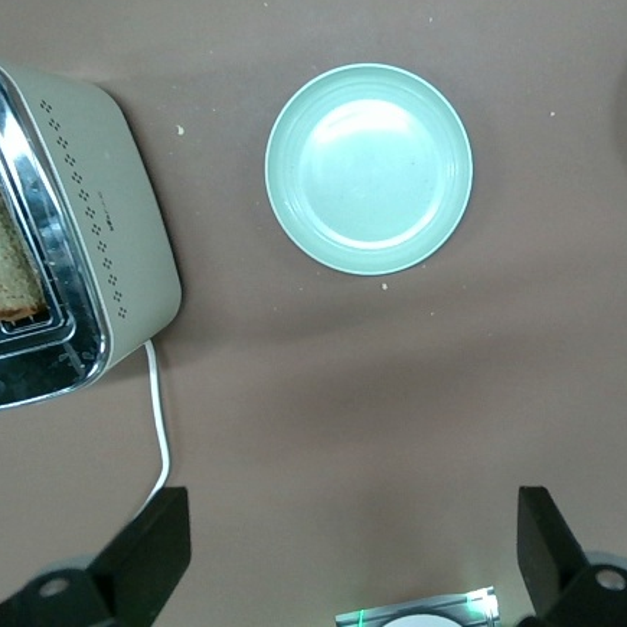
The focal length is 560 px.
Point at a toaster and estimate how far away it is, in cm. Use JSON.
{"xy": [51, 136], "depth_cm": 39.3}
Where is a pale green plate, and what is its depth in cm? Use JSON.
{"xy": [368, 159], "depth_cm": 54.9}
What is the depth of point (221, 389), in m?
0.604
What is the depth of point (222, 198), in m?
0.559
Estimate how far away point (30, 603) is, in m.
0.098
